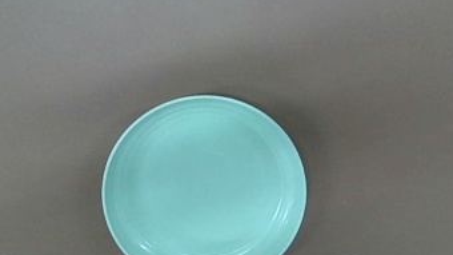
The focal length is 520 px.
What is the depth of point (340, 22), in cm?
50.3
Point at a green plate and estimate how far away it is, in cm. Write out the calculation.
Pixel: (203, 194)
Endpoints: (103, 192), (305, 192)
Size in the image = 305 - 103 = 202 px
Real size ≈ 19.7 cm
Depth = focal length × real size / size in the image = 520 × 19.7 / 202 = 50.7 cm
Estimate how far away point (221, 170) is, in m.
0.519
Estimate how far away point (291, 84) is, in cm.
51.2
